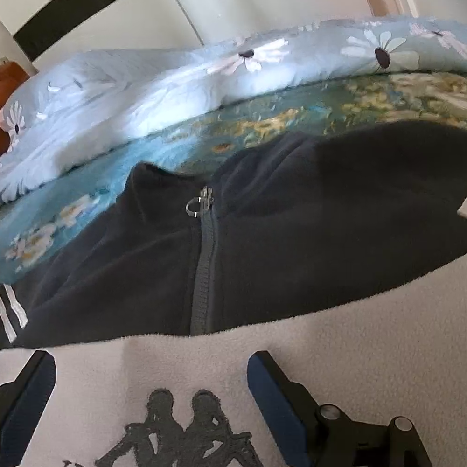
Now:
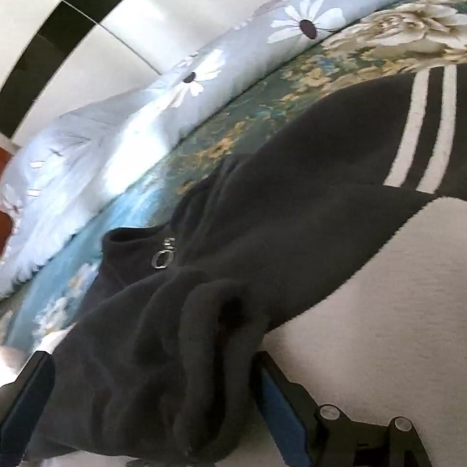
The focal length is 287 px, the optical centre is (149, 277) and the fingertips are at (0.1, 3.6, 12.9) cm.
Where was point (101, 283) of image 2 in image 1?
[116, 213]
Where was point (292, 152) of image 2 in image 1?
[364, 151]
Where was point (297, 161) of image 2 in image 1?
[368, 160]
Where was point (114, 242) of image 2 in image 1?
[149, 172]
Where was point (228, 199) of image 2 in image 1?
[290, 169]
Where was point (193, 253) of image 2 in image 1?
[241, 207]
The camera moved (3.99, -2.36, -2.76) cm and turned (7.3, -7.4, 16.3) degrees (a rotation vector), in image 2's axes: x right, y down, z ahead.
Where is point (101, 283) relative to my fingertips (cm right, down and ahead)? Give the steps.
In image 1: (116, 213)
Lens distortion: small
Corrected for the turn = (116, 213) rotated by (-7.3, 7.4, -16.3) degrees = (142, 257)
Parallax in x = 142 − 101 = 41 px
Pixels from centre = 142 − 149 = -7 px
Depth = (focal length × move right − pixels from centre × move ahead) ÷ parallax = (287 × 3.99 − (-7) × (-2.76)) ÷ 41 = (1145.13 − 19.32) ÷ 41 = 1125.81 ÷ 41 = 27.5 cm
Right of the camera = (x − centre x) × depth ÷ focal length = (101 − 149) × 27.5 ÷ 287 = -4.6 cm
Down from the camera = (y − centre y) × depth ÷ focal length = (283 − 277) × 27.5 ÷ 287 = 0.6 cm
From the fingertips = (right, down, depth) − fingertips = (-4.6, 0.6, 27.5) − (0.1, 3.6, 12.9) = (-4.7, -3.0, 14.6) cm
Between the fingers? no
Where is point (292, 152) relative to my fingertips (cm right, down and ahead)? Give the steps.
In image 1: (364, 151)
Lens distortion: too large to triangulate
Estimated depth ≈ 13.7 cm
Right of the camera ≈ 8.1 cm
Down from the camera ≈ -7.1 cm
From the fingertips = (right, down, depth) − fingertips = (8.1, -7.1, 13.7) − (0.1, 3.6, 12.9) = (8.0, -10.7, 0.8) cm
Between the fingers? no
